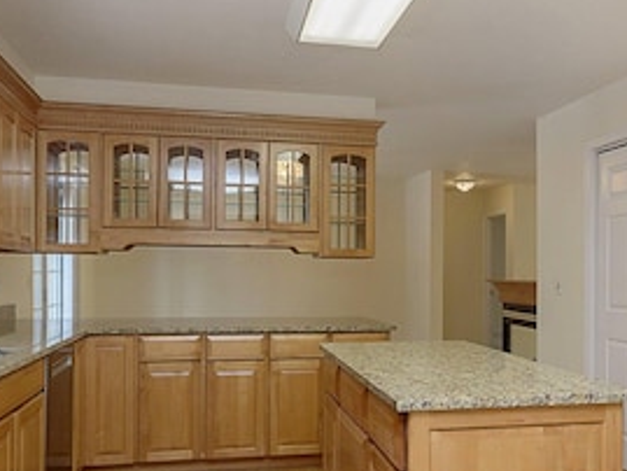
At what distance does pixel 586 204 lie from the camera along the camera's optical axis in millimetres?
4061

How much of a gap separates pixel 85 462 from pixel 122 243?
1.30 metres

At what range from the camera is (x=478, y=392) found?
1654 millimetres

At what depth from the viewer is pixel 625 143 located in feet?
12.4

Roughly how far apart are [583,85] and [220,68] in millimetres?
2240

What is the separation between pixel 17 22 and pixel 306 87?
1.70m

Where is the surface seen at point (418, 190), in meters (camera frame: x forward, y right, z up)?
(7.59, 1.28, 0.54)

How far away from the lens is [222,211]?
4039 mm

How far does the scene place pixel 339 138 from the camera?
4.19 metres

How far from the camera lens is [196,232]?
4017mm

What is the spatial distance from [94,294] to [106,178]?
2462 mm

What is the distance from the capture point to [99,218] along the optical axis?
395 cm

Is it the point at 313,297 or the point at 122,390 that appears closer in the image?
the point at 122,390

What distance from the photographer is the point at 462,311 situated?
9.10 metres

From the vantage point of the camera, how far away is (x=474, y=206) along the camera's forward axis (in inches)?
369

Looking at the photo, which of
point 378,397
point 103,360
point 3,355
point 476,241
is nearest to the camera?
point 378,397

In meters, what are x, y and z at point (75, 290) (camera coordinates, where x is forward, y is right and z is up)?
(5.55, -2.04, -0.48)

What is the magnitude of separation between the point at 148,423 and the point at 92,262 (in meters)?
2.72

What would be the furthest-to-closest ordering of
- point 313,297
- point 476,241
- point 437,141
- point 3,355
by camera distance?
point 476,241
point 313,297
point 437,141
point 3,355

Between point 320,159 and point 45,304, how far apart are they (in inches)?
92.3

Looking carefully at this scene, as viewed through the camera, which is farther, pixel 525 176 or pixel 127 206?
pixel 525 176

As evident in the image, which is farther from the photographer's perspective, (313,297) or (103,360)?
(313,297)

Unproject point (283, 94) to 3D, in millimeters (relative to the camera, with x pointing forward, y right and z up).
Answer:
(4263, -191, 933)
